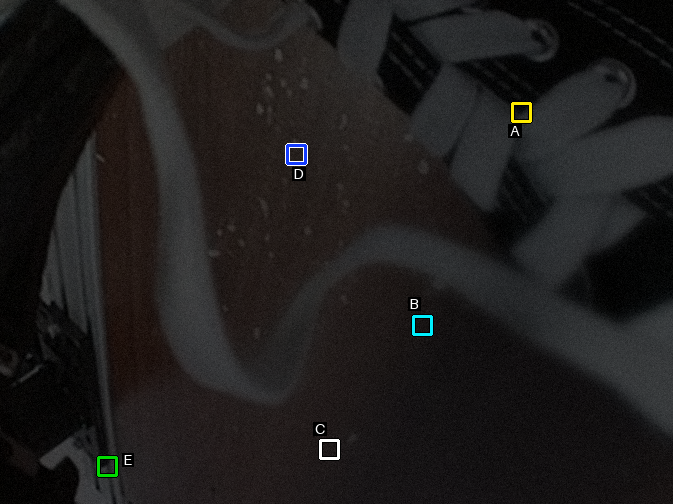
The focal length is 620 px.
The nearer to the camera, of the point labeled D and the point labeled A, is the point labeled A.
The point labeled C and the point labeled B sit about 11 cm from each other.
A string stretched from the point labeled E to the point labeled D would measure 46 cm.
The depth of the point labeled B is 21 cm.
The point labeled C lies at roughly 29 cm from the camera.
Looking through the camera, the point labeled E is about 54 cm away.
